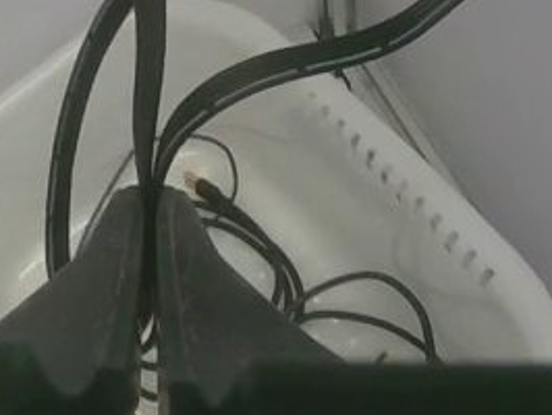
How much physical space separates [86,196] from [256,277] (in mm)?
139

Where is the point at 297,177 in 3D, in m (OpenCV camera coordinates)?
(0.014, -0.021, 0.557)

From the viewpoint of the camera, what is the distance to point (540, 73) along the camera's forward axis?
430mm

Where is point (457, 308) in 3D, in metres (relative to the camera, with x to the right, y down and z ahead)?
(0.095, 0.053, 0.461)

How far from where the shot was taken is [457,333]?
0.477m

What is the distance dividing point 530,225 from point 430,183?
131 mm

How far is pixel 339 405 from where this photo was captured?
3.4 cm

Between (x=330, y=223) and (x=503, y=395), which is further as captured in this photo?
(x=330, y=223)

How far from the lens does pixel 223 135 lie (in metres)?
0.590

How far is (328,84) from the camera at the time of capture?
17.93 inches

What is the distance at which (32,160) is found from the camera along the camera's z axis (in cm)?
52.1

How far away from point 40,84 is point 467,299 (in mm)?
275

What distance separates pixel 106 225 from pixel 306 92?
0.346 metres

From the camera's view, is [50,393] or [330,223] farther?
[330,223]

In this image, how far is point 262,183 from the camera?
0.587m

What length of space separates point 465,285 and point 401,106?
209 mm

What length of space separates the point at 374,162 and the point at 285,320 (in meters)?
0.360

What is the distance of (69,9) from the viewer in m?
0.524

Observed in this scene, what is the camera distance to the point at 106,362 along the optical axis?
74 mm

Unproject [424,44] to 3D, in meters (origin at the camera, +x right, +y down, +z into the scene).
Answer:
(0.098, -0.109, 0.551)
